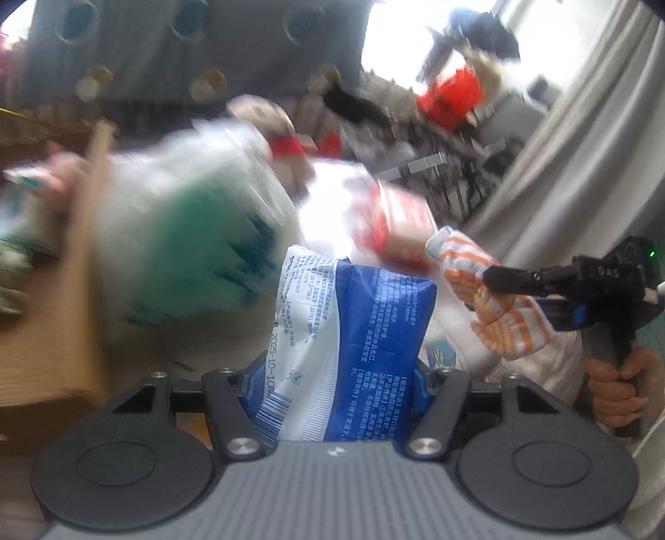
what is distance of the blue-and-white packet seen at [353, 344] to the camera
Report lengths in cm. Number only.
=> 10.6
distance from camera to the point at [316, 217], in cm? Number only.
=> 48.9
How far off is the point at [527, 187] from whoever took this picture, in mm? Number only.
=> 961
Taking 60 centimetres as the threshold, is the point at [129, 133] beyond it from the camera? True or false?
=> true
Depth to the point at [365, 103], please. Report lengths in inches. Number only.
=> 44.3
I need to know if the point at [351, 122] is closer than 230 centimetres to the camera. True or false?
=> true
